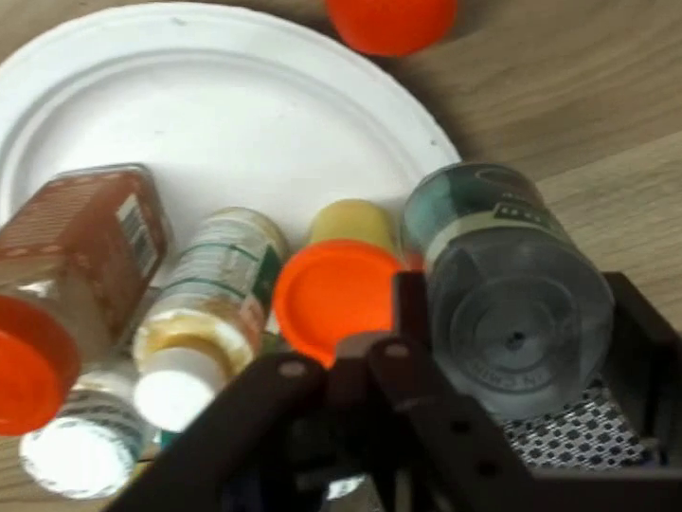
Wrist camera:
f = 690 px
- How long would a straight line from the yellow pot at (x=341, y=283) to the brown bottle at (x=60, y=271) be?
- 9.1 cm
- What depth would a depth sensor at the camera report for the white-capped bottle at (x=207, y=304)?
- 23.4 cm
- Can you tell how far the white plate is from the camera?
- 27.5 cm
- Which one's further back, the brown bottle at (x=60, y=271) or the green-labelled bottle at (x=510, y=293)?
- the brown bottle
